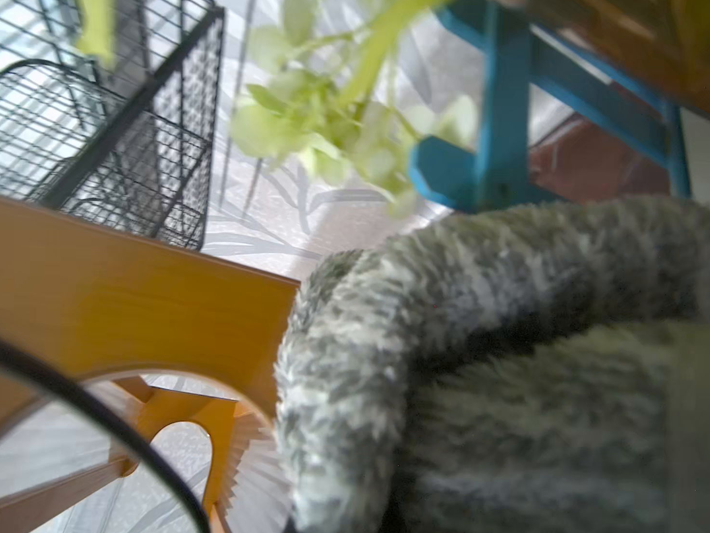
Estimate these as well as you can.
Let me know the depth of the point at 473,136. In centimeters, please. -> Roughly 11.8 centimeters
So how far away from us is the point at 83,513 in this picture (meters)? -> Roughly 0.637 meters
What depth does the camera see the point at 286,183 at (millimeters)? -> Roughly 448 millimeters
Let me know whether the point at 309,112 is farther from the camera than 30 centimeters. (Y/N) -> N
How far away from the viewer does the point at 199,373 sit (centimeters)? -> Roughly 10.7 centimeters
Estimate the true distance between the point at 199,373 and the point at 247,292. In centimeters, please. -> Roughly 2.9 centimeters
